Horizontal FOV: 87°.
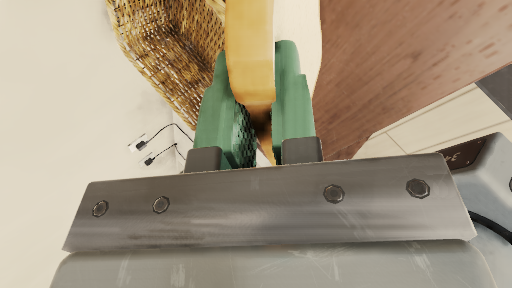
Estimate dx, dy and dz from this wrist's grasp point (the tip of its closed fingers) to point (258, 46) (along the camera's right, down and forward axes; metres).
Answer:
(-0.003, 0.005, -0.055)

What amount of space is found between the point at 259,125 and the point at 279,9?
4.3cm

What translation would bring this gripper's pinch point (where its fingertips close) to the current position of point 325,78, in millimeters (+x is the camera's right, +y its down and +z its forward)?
(95, -62, 258)

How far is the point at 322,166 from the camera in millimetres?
67

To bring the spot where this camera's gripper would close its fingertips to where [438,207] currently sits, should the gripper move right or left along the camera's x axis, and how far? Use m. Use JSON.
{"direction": "right", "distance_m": 0.034}

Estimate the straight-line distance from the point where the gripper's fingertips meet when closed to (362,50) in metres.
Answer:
0.236

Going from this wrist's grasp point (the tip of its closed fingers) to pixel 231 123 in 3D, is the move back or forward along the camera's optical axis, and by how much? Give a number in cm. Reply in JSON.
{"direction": "back", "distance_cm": 3.7}

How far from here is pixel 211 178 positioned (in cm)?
7.1

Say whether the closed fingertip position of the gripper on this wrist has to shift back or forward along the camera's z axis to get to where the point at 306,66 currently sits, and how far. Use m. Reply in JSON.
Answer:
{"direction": "forward", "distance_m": 0.037}

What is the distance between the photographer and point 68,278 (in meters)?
0.063

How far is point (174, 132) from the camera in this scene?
4.316 ft

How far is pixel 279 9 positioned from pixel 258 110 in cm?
3.7

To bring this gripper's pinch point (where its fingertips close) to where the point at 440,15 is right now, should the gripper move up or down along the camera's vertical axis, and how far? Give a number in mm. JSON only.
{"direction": "up", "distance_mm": 82}

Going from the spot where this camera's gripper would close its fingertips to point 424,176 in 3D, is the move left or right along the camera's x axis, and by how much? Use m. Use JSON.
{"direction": "right", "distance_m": 0.034}

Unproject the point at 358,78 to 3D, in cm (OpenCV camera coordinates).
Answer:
(13.0, -8.3, 34.5)

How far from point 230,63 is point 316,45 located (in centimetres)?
11.9

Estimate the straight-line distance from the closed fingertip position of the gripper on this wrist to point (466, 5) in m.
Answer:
0.210

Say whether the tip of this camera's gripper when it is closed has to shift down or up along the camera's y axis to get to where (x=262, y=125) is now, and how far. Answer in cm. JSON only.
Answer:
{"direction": "down", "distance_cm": 2.3}

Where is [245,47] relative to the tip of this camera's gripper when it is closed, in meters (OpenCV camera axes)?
(-0.006, 0.005, -0.054)

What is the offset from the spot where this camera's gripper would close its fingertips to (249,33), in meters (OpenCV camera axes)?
(-0.005, 0.001, -0.055)
